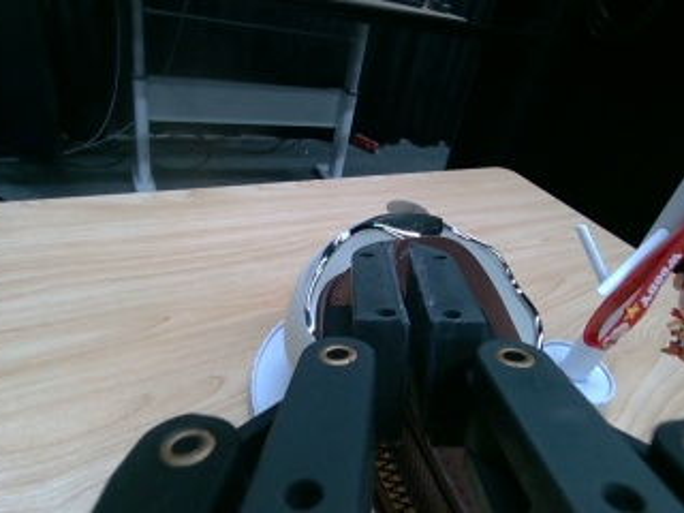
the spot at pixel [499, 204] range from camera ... 22.9 inches
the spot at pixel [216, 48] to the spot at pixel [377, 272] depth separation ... 57.9 inches
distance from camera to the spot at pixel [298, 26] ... 64.2 inches
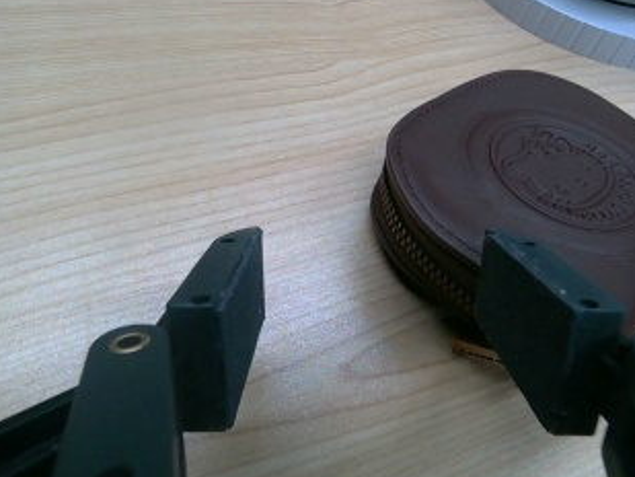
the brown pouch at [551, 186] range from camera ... 5.0 inches
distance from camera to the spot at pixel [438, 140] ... 5.3 inches
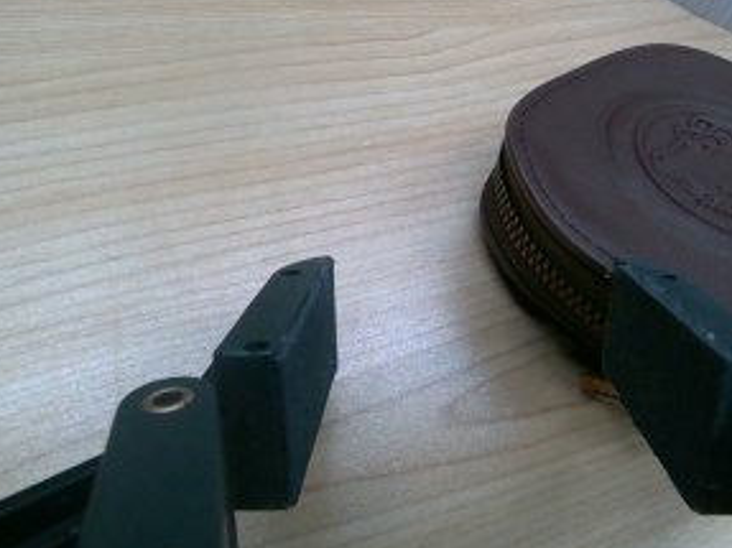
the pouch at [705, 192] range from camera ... 4.7 inches
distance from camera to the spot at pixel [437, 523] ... 4.2 inches
